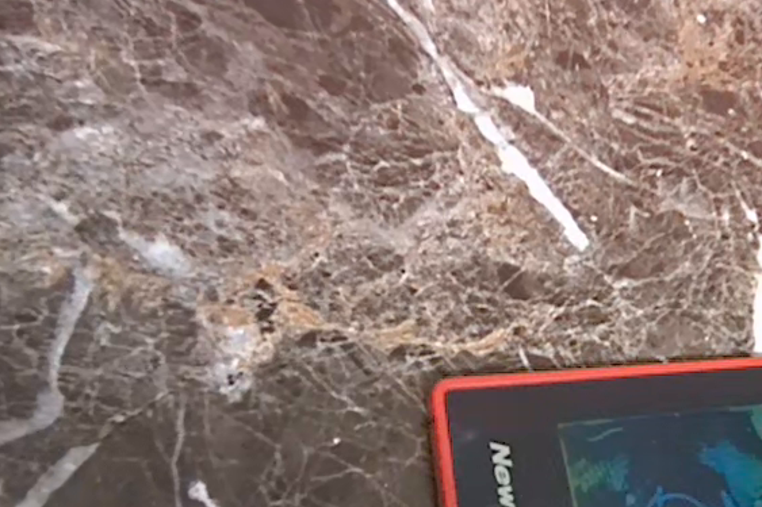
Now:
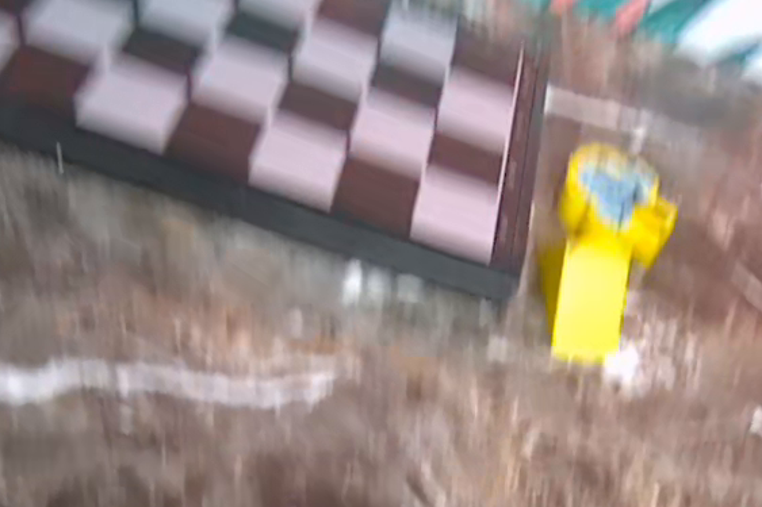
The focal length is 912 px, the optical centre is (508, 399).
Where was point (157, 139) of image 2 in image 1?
out of view
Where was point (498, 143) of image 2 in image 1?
out of view
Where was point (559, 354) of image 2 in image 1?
out of view
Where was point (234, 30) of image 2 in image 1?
out of view
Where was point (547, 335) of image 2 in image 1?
out of view
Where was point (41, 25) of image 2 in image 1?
out of view
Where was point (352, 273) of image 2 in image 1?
out of view
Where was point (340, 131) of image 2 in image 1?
out of view
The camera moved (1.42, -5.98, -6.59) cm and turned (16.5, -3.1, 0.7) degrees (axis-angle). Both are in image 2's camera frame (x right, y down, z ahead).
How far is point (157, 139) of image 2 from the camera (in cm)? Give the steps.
Match in image 1: out of view, so can't triangulate
Depth by eye ≈ 33.0 cm
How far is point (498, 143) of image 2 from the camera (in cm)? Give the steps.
Match in image 1: out of view, so can't triangulate
Depth by eye ≈ 38.7 cm
